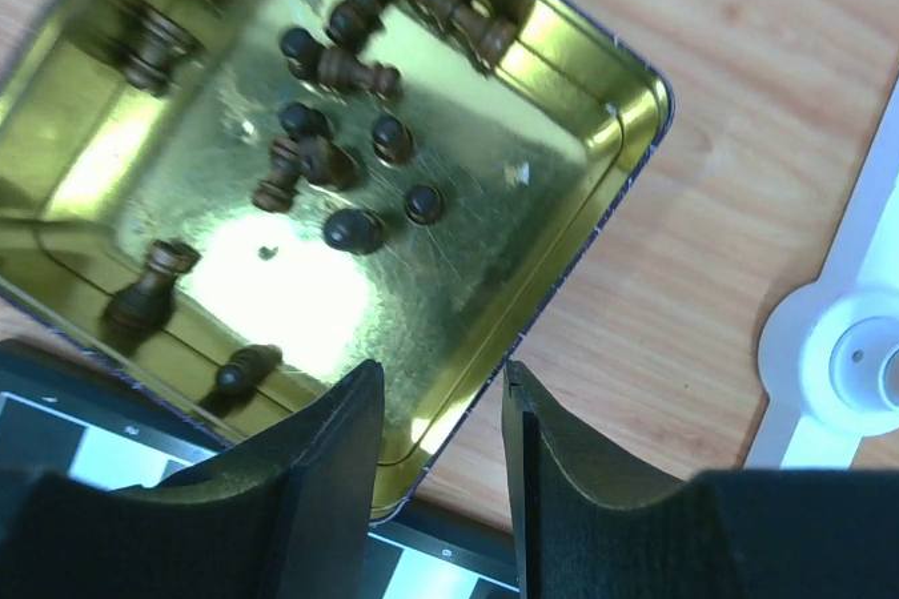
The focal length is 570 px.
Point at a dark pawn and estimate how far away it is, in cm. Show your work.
Pixel: (354, 228)
Opposite edges: (349, 251), (358, 209)
Span in the image = sqrt((358 - 349)**2 + (251 - 209)**2) = 43 px
Physical span ~ 1.4 cm
Depth = focal length * physical span / span in the image = 570 * 1.4 / 43 = 18.6 cm
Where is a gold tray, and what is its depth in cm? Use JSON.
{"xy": [99, 165], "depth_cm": 21.5}
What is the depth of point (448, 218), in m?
0.225
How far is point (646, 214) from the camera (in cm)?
23.0
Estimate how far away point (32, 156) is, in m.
0.190
